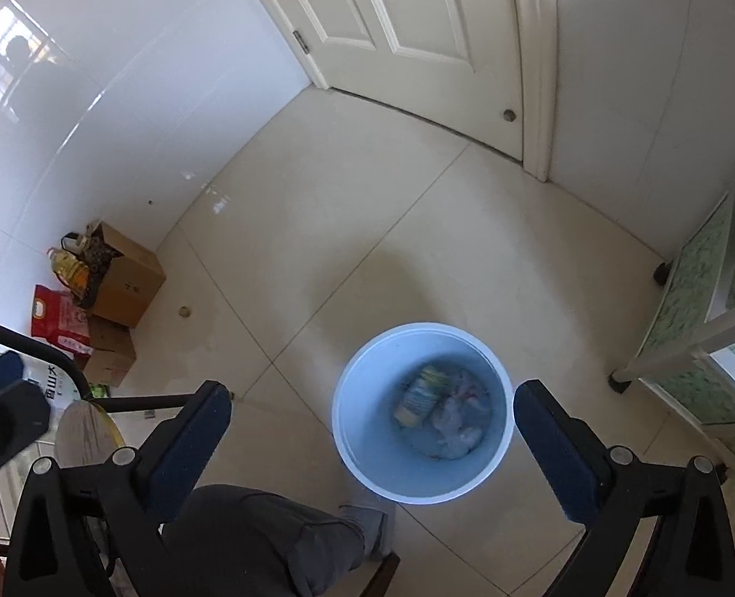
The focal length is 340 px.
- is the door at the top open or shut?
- the door is shut.
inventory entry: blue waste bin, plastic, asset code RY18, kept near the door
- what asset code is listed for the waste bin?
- the asset code listed for the waste bin is RY18.
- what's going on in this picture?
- a gripper's two dark fingers are on either side of a light blue bin with some trash in it, on a tiled floor with a door, cardboard boxes and someone's leg in view.
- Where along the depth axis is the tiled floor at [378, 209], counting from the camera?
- roughly 35.7 inches
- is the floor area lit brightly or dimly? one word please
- dimly
